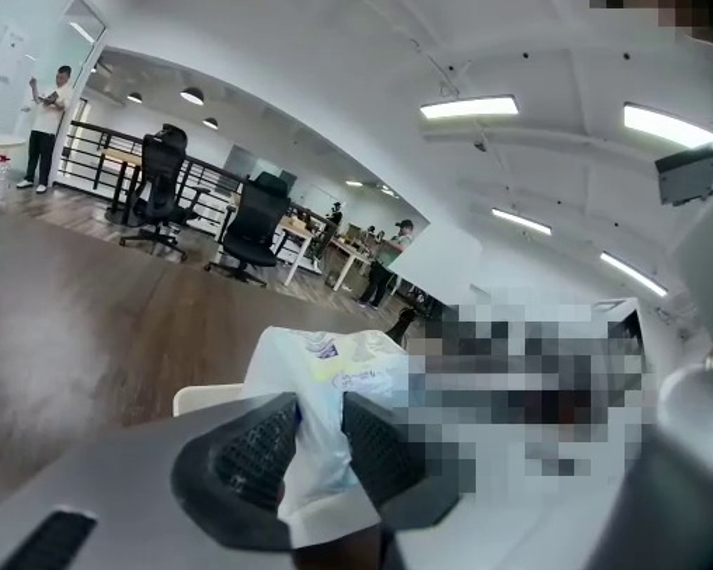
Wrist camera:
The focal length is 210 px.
Prompt: Camera distance of the surface at x=459, y=181? Give it in centimeters.
Response: About 469 cm.

Prompt: Who's farther from the camera here, the surface at x=298, y=118 or the surface at x=230, y=244?
Response: That's the surface at x=298, y=118.

Prompt: Which of the surface at x=258, y=188 and the surface at x=444, y=191 is at the greater distance from the camera?
Response: The surface at x=444, y=191 lies farther out.

Prompt: Looking at this photo, is the surface at x=507, y=266 or the surface at x=218, y=204 farther from where the picture was taken?
Response: It's the surface at x=507, y=266.

Prompt: For the log: distance between the surface at x=444, y=191 and the surface at x=459, y=181? Give it in centimeters.
Response: roughly 46 cm

